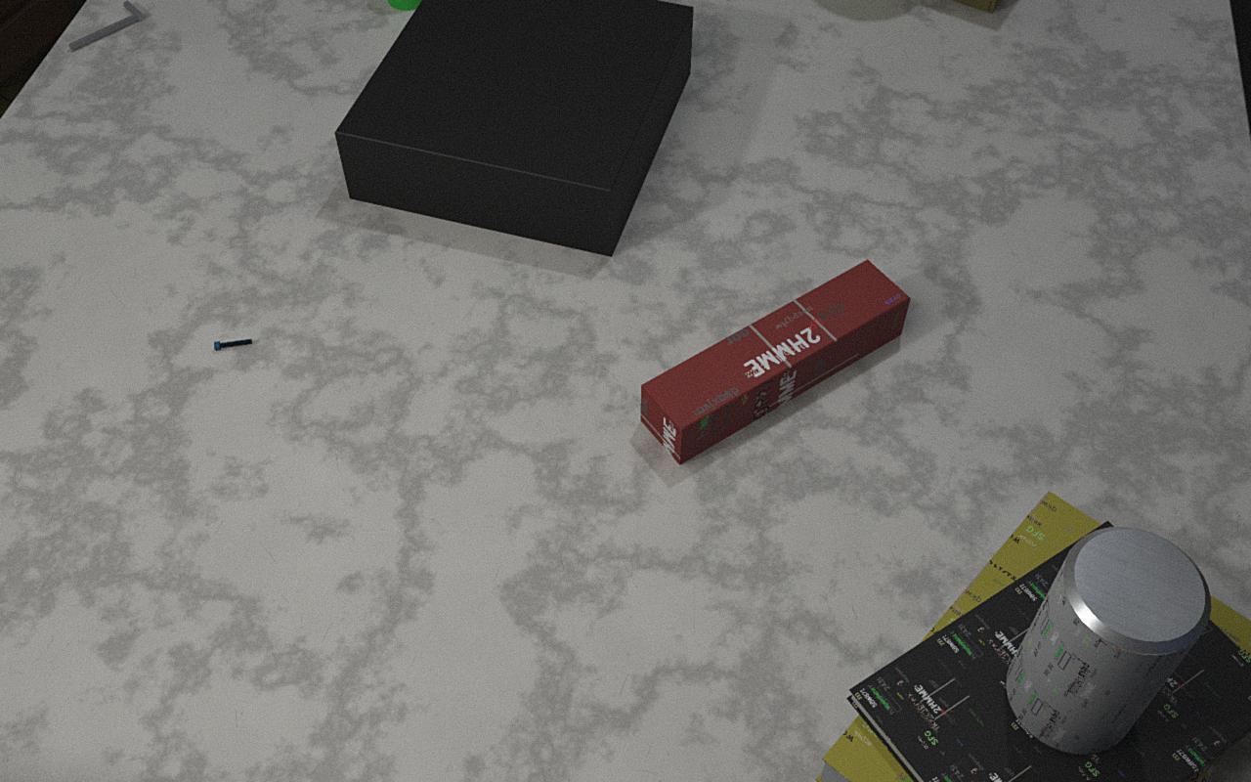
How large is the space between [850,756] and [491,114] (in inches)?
20.22

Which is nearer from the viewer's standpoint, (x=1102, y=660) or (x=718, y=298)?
(x=1102, y=660)

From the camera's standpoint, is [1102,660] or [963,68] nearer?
[1102,660]

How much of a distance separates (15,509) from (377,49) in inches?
19.15

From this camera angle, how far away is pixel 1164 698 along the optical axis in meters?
0.689

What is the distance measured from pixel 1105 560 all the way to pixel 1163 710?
13.8cm

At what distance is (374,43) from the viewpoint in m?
1.093

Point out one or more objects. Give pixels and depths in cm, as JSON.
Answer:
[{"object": "can", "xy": [1106, 638], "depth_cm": 58.0}, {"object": "hex key", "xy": [109, 28], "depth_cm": 109.7}]

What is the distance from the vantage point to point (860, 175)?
995 mm

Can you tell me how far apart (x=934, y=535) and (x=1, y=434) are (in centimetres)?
60.0

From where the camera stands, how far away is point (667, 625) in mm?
762

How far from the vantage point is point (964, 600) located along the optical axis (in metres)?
0.738

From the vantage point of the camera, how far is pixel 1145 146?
1.015 meters

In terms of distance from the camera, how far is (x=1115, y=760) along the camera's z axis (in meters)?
0.668

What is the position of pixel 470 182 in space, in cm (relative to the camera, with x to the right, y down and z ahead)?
(-11.0, -14.8, 92.5)

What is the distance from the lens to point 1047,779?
662mm

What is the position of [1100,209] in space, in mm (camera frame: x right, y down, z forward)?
(355, -135, 972)

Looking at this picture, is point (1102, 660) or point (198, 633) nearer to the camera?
point (1102, 660)
